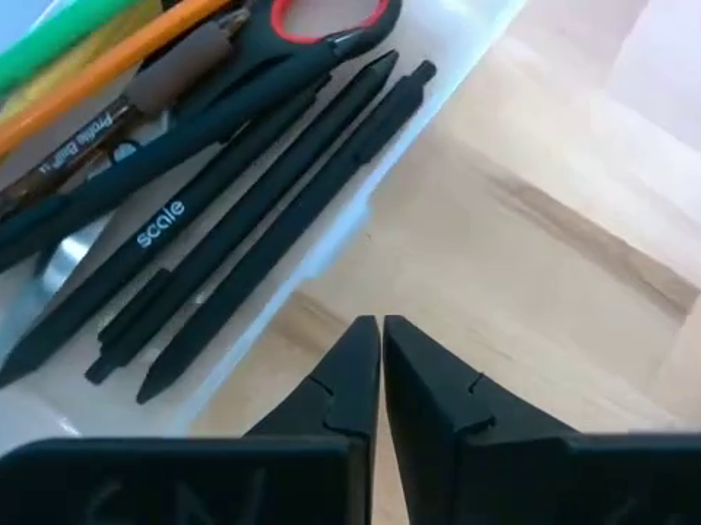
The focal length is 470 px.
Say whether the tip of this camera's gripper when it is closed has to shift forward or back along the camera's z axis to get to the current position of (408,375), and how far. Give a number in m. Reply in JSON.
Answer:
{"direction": "back", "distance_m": 0.028}

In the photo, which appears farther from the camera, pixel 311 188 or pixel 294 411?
pixel 311 188

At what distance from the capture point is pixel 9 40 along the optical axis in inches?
6.21

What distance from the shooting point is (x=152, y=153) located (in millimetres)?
142

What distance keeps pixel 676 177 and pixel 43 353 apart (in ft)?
0.748

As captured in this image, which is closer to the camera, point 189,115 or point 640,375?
point 189,115

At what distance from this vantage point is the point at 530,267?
0.169 meters

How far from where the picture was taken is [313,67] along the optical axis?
0.488 ft

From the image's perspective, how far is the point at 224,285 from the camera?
15.2cm

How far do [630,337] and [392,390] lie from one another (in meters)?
0.121

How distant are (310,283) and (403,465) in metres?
0.083

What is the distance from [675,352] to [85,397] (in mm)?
206

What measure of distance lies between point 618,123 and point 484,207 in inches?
2.38

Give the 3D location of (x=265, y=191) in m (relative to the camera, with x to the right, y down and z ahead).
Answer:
(-0.028, -0.023, 0.154)

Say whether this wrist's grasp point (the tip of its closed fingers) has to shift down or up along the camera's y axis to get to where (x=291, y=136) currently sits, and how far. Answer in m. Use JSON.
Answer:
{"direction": "up", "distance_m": 0.061}

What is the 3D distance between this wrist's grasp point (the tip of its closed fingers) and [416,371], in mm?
32

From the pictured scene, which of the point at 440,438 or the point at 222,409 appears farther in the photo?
the point at 222,409

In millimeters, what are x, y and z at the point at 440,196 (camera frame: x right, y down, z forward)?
(32, -23, 168)

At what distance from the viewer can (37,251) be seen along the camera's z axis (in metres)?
0.145

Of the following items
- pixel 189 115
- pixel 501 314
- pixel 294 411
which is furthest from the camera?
pixel 501 314

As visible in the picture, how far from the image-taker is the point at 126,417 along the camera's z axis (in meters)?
0.154

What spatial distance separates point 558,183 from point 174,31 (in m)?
0.139

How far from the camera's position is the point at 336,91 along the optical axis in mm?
162

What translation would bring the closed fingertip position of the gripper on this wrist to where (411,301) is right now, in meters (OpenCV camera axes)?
(0.011, -0.005, 0.057)

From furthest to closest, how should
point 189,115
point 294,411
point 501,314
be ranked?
point 501,314 → point 189,115 → point 294,411

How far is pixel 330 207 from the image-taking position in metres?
0.162

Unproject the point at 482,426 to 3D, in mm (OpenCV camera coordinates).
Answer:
(17, 21, 61)
